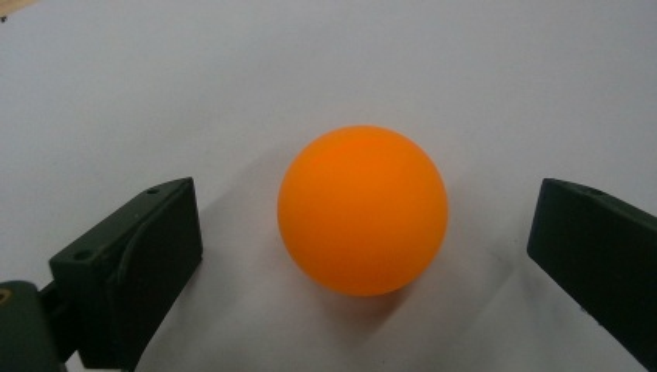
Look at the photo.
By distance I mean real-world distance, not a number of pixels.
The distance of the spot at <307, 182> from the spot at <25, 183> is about 9 centimetres.
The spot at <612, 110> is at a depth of 13 centimetres.
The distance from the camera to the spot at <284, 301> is 9 centimetres.
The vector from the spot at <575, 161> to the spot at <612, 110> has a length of 3 centimetres.
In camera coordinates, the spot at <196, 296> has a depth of 9 centimetres.
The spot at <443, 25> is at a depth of 14 centimetres.
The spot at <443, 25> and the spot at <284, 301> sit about 13 centimetres from each other.
